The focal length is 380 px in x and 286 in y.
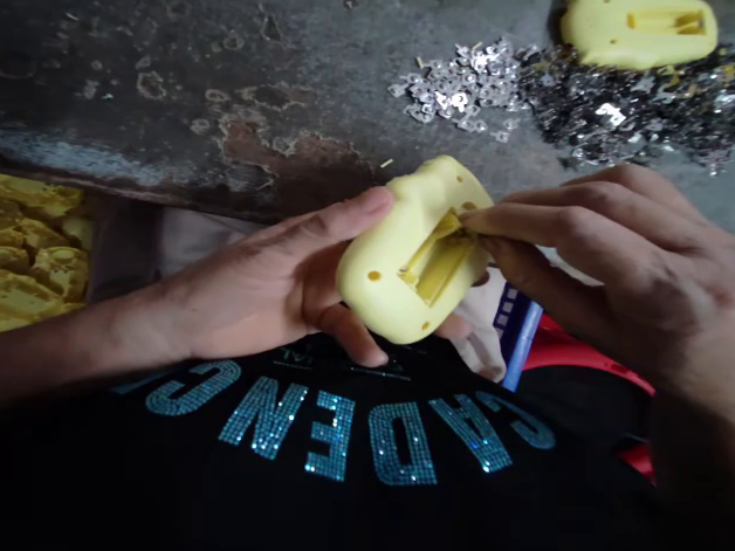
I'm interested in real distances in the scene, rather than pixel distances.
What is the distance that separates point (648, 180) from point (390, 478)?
17.0 cm

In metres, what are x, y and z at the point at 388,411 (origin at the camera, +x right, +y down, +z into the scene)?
(0.009, 0.074, 0.177)

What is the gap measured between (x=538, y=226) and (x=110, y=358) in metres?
0.181

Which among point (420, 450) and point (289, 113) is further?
point (289, 113)

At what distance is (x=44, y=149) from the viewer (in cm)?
18.4

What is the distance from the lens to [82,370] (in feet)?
0.536

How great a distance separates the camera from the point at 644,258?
116 mm

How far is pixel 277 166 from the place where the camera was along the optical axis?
20.9 centimetres

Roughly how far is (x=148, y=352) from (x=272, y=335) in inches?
2.06

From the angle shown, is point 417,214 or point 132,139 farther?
point 132,139

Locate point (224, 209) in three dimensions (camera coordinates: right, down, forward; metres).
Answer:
(-0.082, -0.051, 0.209)

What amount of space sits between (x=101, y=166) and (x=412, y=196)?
0.570ft

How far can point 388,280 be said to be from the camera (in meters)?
0.136

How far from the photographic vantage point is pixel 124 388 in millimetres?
159

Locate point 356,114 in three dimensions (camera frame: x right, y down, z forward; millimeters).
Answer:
(-7, -131, 213)

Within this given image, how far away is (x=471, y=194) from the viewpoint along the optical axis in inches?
6.86

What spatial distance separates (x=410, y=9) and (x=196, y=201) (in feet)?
0.691

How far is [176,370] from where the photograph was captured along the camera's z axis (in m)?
0.169

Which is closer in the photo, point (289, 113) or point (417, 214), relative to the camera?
point (417, 214)

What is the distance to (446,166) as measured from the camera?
170 mm

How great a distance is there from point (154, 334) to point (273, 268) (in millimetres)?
64
